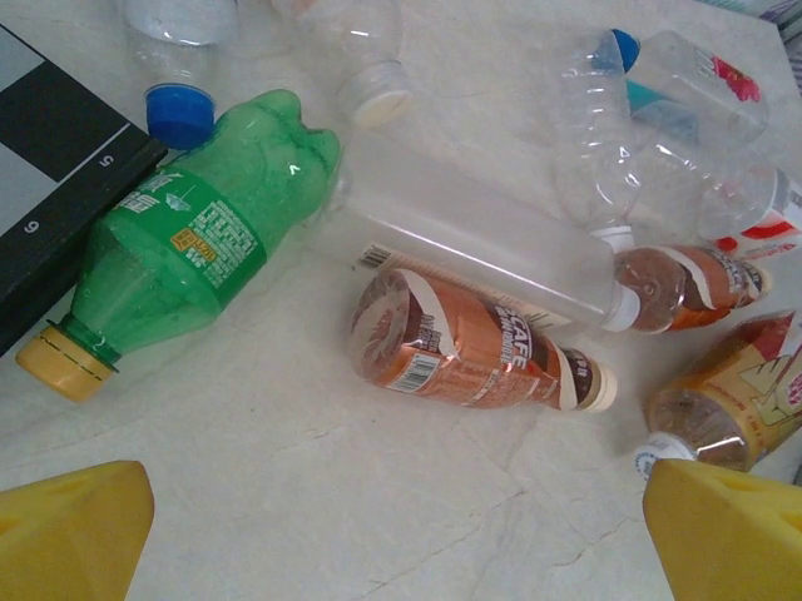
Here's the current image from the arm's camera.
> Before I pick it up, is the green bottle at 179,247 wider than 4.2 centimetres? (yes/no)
yes
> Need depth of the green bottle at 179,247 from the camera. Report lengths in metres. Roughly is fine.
That's 0.19 metres.
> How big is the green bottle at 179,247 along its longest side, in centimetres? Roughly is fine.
15 centimetres.
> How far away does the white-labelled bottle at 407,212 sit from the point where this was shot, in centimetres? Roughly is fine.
It's roughly 24 centimetres from the lens.
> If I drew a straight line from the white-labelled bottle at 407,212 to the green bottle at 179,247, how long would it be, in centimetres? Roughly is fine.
Best guess: 11 centimetres.
